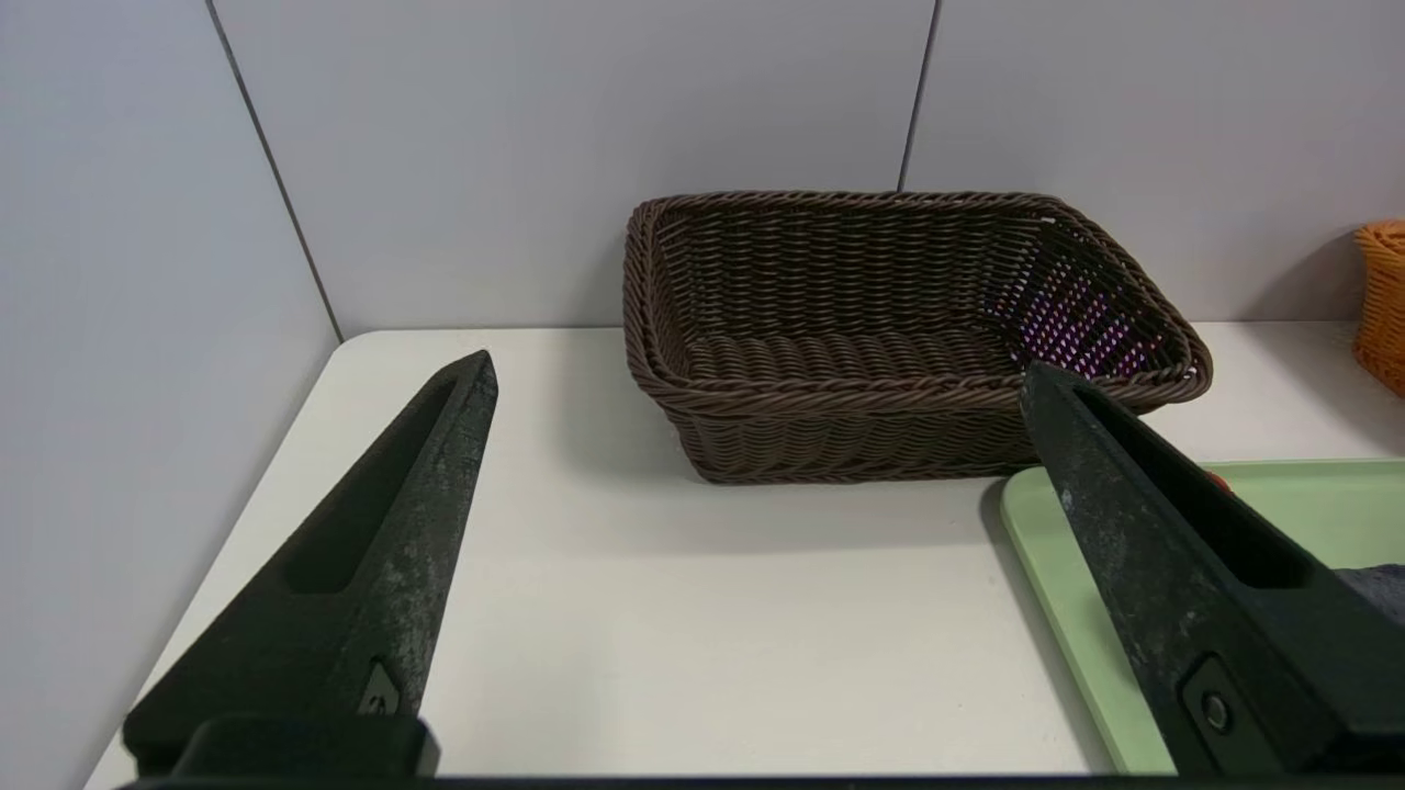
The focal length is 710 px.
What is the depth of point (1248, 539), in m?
0.081
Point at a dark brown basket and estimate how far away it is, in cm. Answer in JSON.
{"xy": [841, 316], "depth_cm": 50.7}
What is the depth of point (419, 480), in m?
0.086
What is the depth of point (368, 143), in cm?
43.4
